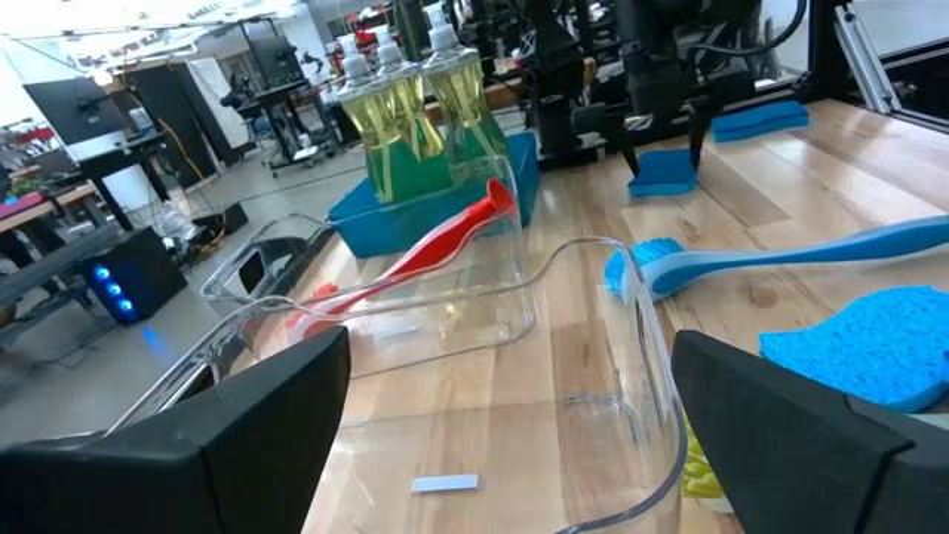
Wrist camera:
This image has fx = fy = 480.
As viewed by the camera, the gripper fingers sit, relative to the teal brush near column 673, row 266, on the left.
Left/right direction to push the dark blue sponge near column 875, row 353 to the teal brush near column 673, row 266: left.
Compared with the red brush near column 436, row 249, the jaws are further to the right in the image.
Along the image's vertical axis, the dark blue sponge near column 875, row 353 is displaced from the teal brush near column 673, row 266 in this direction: down.
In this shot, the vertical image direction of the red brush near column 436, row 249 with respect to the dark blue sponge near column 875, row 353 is up.
